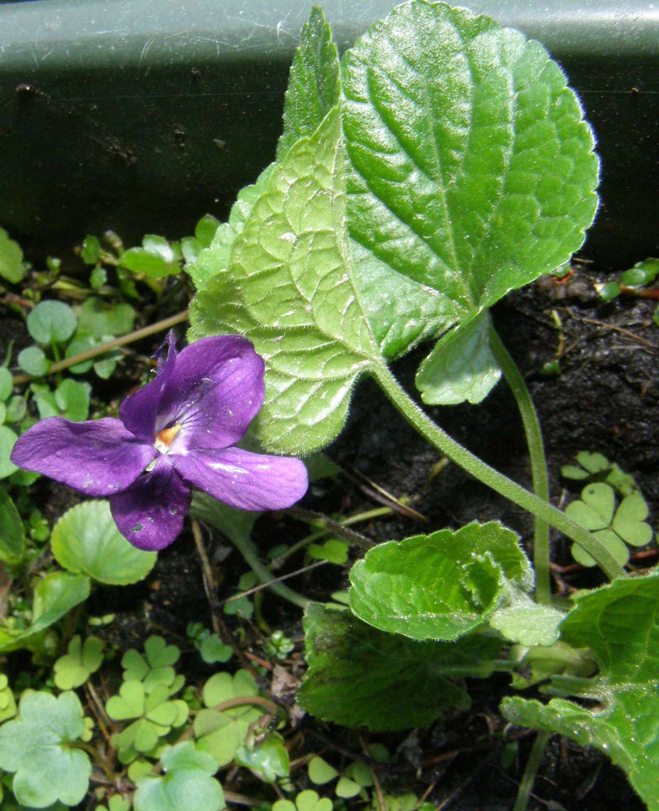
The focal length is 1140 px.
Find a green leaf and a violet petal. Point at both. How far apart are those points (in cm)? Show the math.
Green leaf: at (295, 297), depth ~ 9.7 cm
Violet petal: at (84, 454), depth ~ 9.2 cm
Gap in the image plane ~ 2.1 cm
Depth gap = 9.7 - 9.2 = 0.5 cm
Total distance = sqrt(gap in the image plane**2 + depth gap**2) = sqrt(2.1**2 + 0.5**2) = 2.2 cm
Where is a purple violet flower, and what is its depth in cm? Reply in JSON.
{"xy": [172, 445], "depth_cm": 9.7}
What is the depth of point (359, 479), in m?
0.13
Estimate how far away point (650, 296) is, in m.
0.12
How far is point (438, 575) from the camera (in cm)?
10.0
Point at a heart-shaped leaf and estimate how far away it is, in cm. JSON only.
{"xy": [98, 546], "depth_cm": 11.8}
